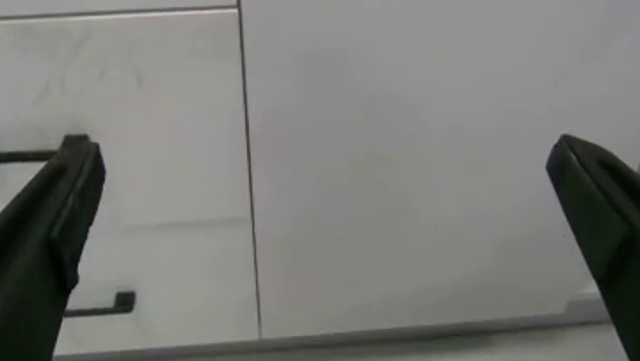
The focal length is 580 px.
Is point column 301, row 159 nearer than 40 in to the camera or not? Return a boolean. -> True
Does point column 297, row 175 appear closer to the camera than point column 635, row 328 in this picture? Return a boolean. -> False
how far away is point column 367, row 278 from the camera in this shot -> Roughly 25.6 in
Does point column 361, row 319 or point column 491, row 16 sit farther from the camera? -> Point column 361, row 319
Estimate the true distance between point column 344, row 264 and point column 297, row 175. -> Roughly 5.4 in
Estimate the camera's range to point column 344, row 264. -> Roughly 24.8 in
